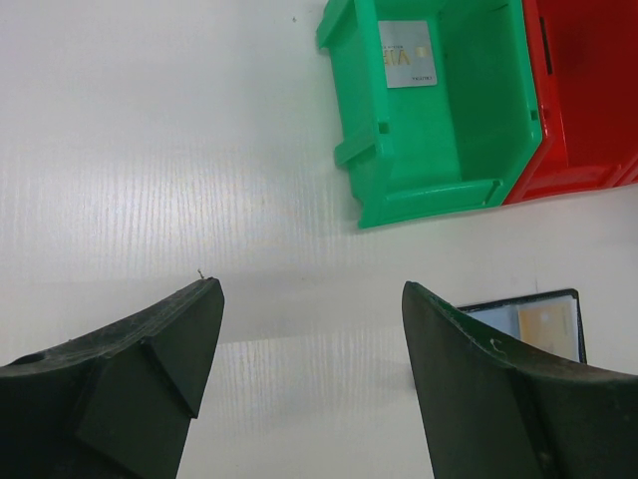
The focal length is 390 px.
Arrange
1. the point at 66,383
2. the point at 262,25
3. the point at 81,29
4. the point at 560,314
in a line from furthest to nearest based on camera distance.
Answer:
1. the point at 560,314
2. the point at 262,25
3. the point at 81,29
4. the point at 66,383

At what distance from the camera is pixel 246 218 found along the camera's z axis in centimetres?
27.8

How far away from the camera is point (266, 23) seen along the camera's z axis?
28.7 centimetres

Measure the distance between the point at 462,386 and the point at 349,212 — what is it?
224 mm

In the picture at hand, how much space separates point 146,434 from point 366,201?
0.666ft

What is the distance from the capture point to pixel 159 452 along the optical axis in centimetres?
9.4

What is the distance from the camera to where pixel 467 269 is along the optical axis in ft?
1.08

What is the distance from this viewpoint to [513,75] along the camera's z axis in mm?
253

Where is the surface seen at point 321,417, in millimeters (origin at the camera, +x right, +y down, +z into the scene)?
(-1, 130, 289)

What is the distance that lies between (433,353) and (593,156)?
1.044 ft

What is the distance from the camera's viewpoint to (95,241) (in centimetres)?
25.0

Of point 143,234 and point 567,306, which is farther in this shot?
point 567,306

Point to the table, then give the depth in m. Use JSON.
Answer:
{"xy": [150, 150], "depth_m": 0.261}

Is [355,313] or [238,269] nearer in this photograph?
[238,269]

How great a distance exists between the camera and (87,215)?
0.817 feet

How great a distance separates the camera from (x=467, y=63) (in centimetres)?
29.5

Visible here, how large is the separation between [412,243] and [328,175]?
0.288 feet

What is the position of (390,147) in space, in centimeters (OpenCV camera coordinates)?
(3.8, -5.5, 22.2)
